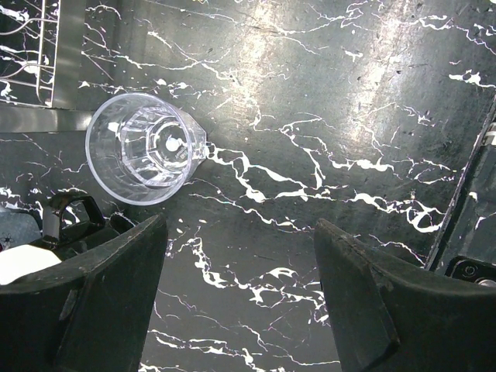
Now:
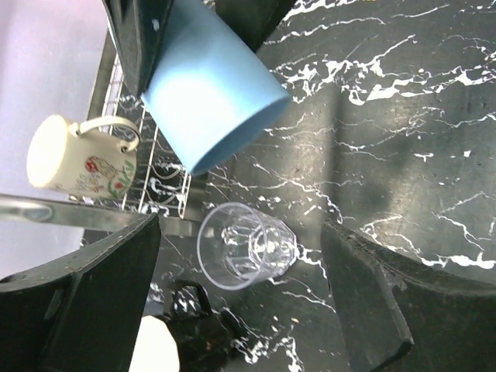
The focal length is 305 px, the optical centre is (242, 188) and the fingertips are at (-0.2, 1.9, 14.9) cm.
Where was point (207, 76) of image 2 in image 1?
out of view
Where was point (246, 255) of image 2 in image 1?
[144, 154]
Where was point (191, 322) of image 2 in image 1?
[78, 240]
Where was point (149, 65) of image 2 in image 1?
out of view
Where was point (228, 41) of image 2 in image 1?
out of view
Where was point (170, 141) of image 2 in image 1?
out of view
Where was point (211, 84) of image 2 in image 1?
out of view
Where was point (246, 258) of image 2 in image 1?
[144, 158]
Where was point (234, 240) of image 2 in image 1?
[129, 137]
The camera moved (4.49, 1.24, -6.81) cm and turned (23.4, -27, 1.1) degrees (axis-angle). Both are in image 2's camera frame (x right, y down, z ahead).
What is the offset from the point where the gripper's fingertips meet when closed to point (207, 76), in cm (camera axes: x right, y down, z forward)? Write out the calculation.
Match in image 1: out of view, so can't triangulate
Depth ≈ 15.3 cm
Right of the camera = (x - centre x) * depth / focal length = (207 - 242) * 15.3 / 305 = -1.8 cm
Down from the camera = (y - centre y) * depth / focal length = (76 - 188) * 15.3 / 305 = -5.6 cm
Offset = (right, down, depth) - fingertips = (-1.8, -5.6, 15.3) - (-0.2, 1.9, 14.9) = (-1.6, -7.5, 0.4) cm
Between the fingers? no
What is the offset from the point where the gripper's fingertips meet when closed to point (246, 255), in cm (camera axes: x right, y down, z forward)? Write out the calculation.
Match in image 1: (144, 154)
Lens distortion: small
Corrected for the turn = (144, 154) rotated by (-23.4, 27, -1.1) degrees = (293, 283)
Parallax in x = 293 - 246 = 47 px
Pixels from centre = 293 - 242 = 51 px
Depth = (focal length * move right - pixels from centre * move ahead) / parallax = (305 * 4.49 - 51 * (-6.81)) / 47 = (1369.45 - (-347.31)) / 47 = 1716.76 / 47 = 36.5 cm
Right of the camera = (x - centre x) * depth / focal length = (246 - 242) * 36.5 / 305 = 0.5 cm
Down from the camera = (y - centre y) * depth / focal length = (255 - 188) * 36.5 / 305 = 8.0 cm
Offset = (right, down, depth) - fingertips = (0.5, 8.0, 36.5) - (-0.2, 1.9, 14.9) = (0.7, 6.1, 21.6) cm
Between the fingers? no
